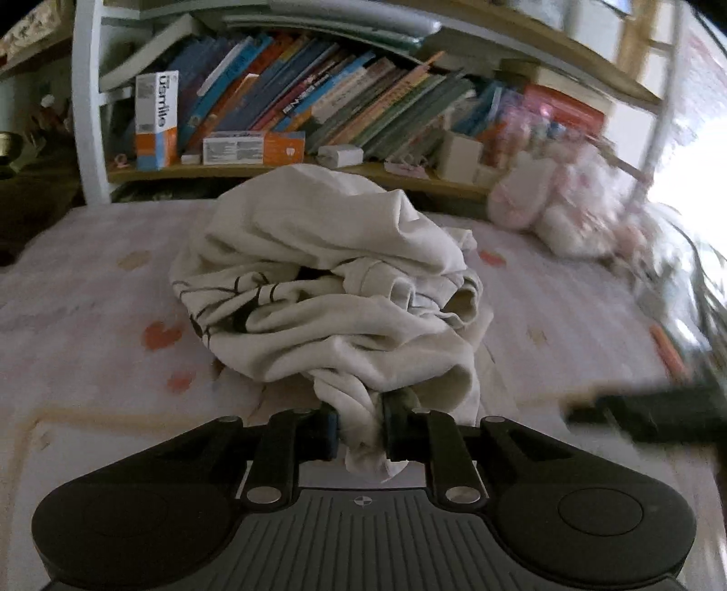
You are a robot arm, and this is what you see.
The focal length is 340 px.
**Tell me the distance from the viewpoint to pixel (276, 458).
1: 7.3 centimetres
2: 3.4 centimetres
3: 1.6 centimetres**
1

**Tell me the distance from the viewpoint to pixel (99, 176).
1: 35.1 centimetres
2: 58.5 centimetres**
1

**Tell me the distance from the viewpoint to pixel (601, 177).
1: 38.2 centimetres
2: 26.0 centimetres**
1

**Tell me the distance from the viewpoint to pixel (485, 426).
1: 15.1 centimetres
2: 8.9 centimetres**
2

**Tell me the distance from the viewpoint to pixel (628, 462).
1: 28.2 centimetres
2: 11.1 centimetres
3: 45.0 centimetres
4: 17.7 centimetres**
4

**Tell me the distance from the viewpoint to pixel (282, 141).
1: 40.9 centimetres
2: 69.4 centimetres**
1

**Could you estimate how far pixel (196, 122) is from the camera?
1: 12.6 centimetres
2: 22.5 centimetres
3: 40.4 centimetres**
3

